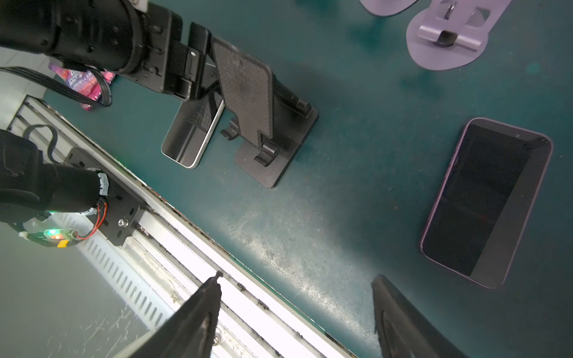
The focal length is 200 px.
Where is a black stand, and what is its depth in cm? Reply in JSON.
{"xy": [285, 120], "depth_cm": 26.5}
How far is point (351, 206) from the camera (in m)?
0.232
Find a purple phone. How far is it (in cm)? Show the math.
Position in the image: (500, 159)
Edge pixels: (457, 273), (512, 125)
Span in the image = sqrt((512 - 457)**2 + (273 - 125)**2) = 158 px
Real span ~ 14.8 cm
Depth = focal length * real span / span in the image = 200 * 14.8 / 158 = 18.7 cm
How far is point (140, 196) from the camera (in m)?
0.308
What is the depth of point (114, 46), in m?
0.157
